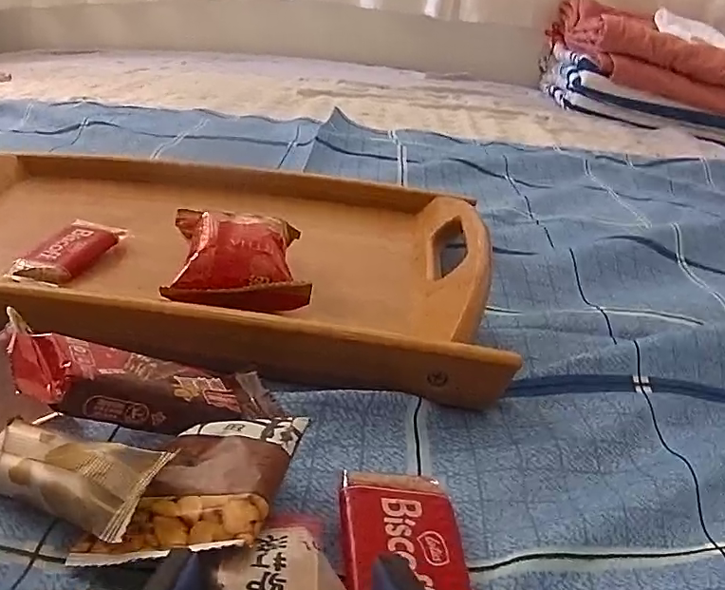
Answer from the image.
**In this picture, how far from the camera is the wooden tray seen at 144,308?**
10.8 inches

**Need depth of the point at 133,300 from the camera.**
11.0 inches

**Give me the range from the camera to the crumpled bag seen at 239,262.**
12.0 inches

**Along the viewing direction, how far away is the point at 309,46?**
66.7 inches

**What is the true 3D distance from the crumpled bag seen at 239,262 to the point at 309,46?**
59.7 inches

**Estimate the distance that separates the point at 98,10 and the wooden tray seen at 144,308.**
66.3 inches

